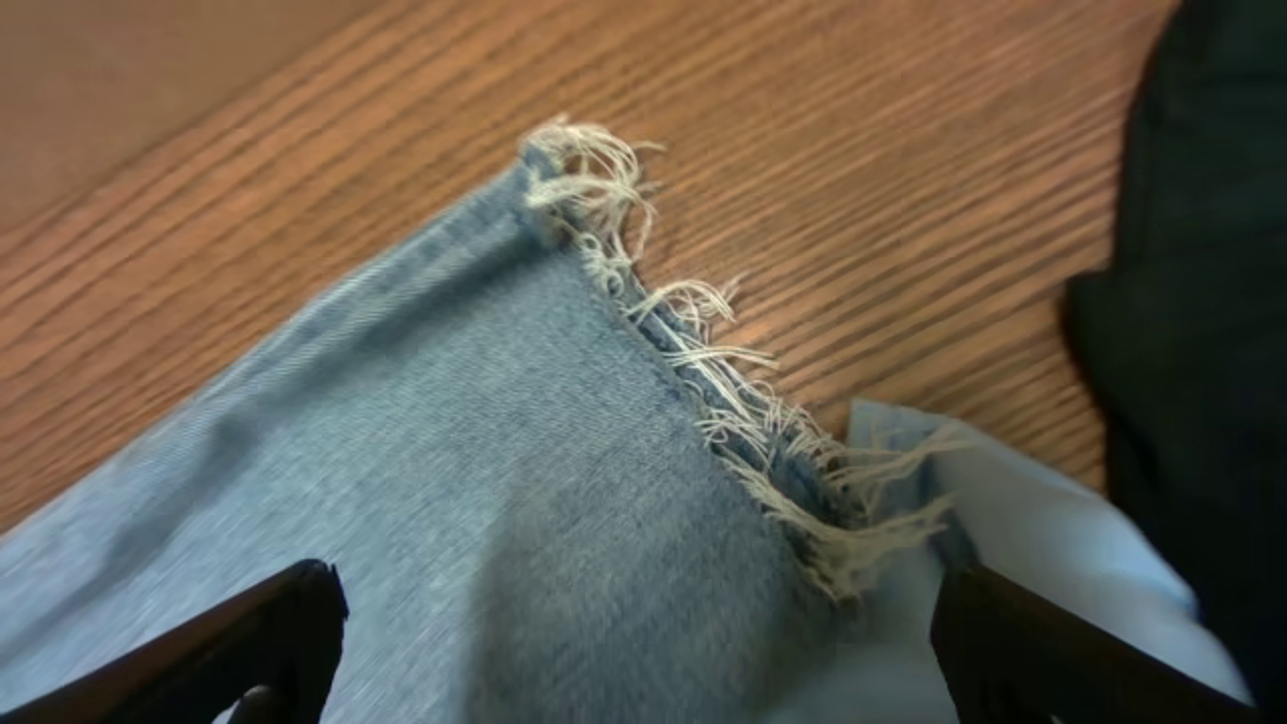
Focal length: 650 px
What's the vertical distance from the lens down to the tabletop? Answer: The camera is at 14.8 centimetres.
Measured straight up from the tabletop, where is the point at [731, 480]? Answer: Its height is 0.0 centimetres.
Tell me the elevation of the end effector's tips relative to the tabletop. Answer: The drop is 5.1 centimetres.
